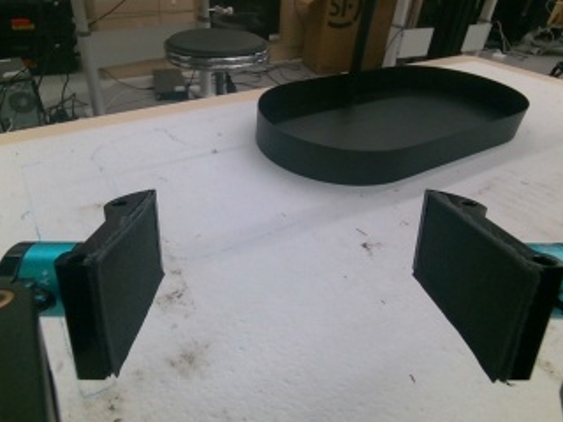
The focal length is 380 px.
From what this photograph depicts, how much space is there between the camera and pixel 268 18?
2572 millimetres

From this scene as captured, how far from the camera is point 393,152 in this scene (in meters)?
0.29

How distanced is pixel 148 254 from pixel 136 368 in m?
0.10

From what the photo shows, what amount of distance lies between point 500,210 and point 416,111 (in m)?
0.19

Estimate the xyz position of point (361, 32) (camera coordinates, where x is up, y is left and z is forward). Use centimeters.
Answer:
(18.5, -8.2, 40.1)

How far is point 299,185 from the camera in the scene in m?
0.30

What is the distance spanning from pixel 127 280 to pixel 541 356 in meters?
0.20

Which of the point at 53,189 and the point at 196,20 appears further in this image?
the point at 196,20

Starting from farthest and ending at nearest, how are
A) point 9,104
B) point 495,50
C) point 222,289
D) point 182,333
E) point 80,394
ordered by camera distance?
1. point 495,50
2. point 9,104
3. point 222,289
4. point 182,333
5. point 80,394

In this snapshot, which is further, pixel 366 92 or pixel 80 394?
pixel 366 92

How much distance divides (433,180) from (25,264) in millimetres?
309

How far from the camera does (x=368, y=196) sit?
295 millimetres

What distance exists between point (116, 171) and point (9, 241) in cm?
9.6

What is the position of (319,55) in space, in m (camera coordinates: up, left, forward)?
(1.041, -0.248, 2.573)

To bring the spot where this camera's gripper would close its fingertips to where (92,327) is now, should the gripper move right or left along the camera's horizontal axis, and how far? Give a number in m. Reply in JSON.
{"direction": "left", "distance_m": 0.037}

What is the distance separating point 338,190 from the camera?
298 millimetres

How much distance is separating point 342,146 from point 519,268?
29.4 centimetres

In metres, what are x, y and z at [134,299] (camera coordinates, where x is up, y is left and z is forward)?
(-0.020, 0.032, 0.082)

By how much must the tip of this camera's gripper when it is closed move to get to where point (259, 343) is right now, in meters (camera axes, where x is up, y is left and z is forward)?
(-0.056, 0.012, 0.067)

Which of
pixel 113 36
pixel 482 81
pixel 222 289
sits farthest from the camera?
pixel 113 36

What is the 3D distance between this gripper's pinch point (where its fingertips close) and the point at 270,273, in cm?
11.0

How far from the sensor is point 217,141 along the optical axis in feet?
1.16

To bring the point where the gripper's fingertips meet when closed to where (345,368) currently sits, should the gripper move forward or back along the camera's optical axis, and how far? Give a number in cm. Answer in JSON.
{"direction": "forward", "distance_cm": 6.1}

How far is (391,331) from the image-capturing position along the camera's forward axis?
194 mm

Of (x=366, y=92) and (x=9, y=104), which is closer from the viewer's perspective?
(x=366, y=92)

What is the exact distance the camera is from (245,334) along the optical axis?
0.605 feet

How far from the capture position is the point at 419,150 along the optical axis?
0.31m
